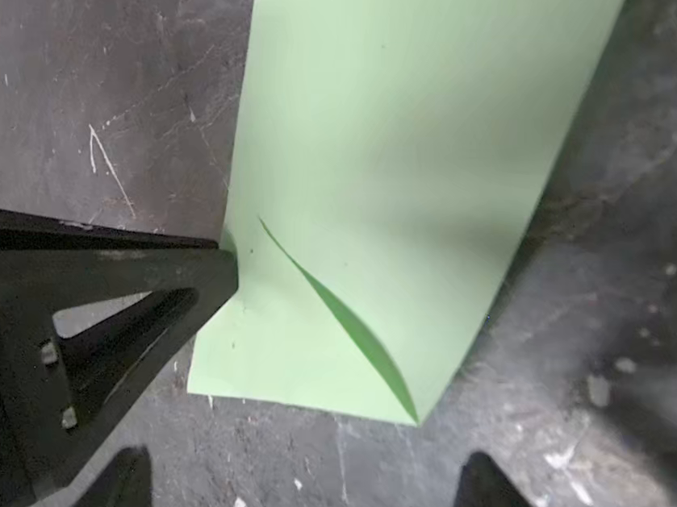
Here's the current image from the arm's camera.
The distance from the surface at (54, 483) to the surface at (235, 270) is 74 millimeters.
The distance from the camera to the surface at (515, 497) comes out to 85 millimeters.
The range from the camera to the surface at (70, 124) is 307 millimeters.
The distance from the camera to the surface at (334, 398) comes out to 160 millimeters.
The depth at the surface at (54, 483) is 156 millimeters.
The image puts the surface at (235, 270) at a depth of 180 millimeters.
In the comparison between the surface at (302, 452) and the surface at (632, 287), the closer to the camera is the surface at (632, 287).
The 3D distance between the surface at (302, 452) and the surface at (334, 398) comes to 32 millimeters.
